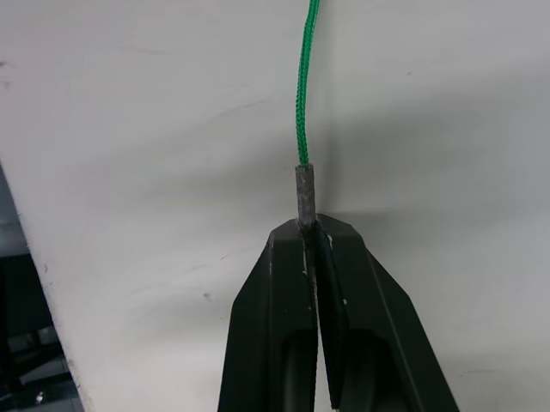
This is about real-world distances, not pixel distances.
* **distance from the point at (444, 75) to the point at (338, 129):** 3.6 cm
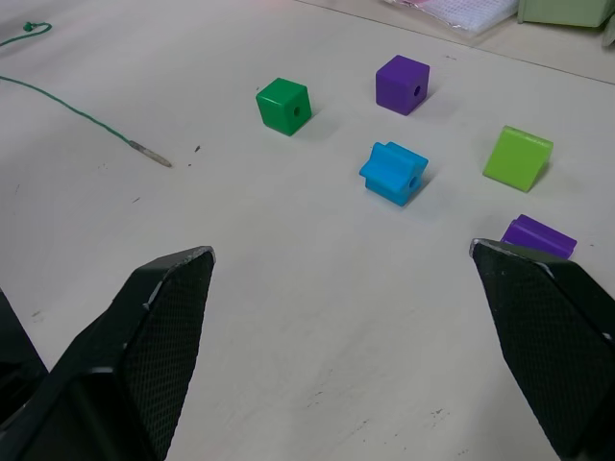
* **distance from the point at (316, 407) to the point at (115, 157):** 26.5 cm
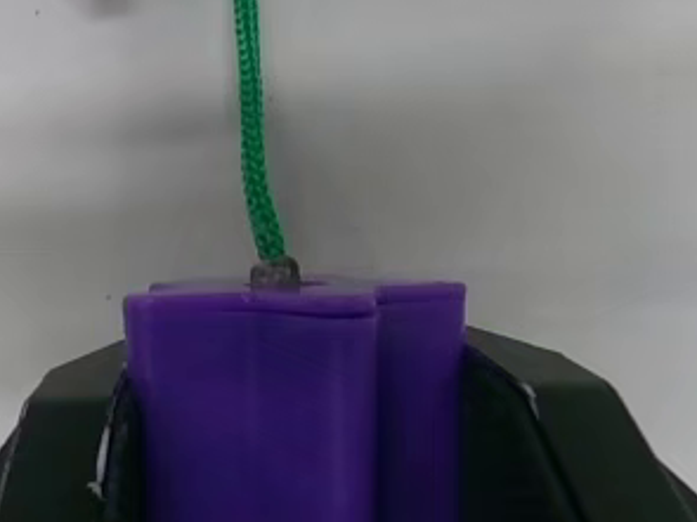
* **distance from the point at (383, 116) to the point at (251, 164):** 1.7 cm
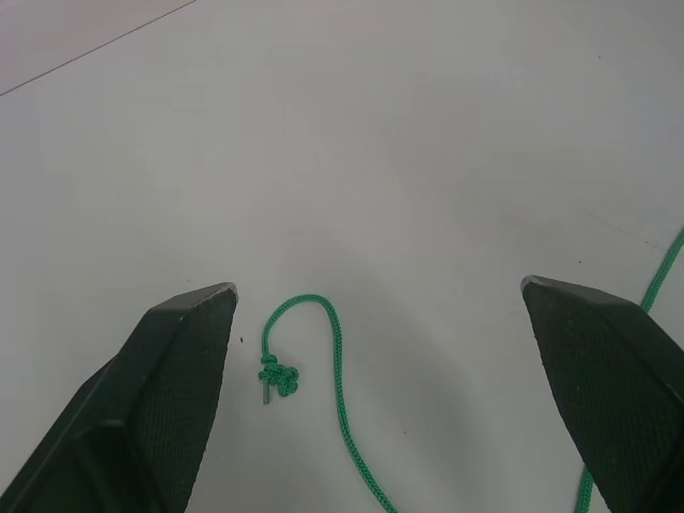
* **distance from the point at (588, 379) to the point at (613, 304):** 1.5 cm
